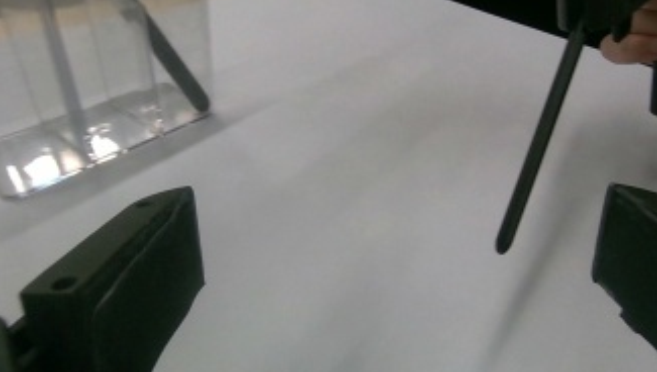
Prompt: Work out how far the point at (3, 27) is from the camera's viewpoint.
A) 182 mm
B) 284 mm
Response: A) 182 mm

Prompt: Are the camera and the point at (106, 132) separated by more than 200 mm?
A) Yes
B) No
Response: A) Yes

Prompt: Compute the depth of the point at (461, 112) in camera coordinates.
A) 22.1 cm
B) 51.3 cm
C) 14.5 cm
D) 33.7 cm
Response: D) 33.7 cm

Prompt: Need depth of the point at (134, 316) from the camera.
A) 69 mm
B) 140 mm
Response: A) 69 mm

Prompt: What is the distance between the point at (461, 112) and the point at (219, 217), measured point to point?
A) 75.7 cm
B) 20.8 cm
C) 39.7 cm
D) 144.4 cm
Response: B) 20.8 cm

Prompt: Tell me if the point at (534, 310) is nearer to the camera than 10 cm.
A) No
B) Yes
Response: A) No

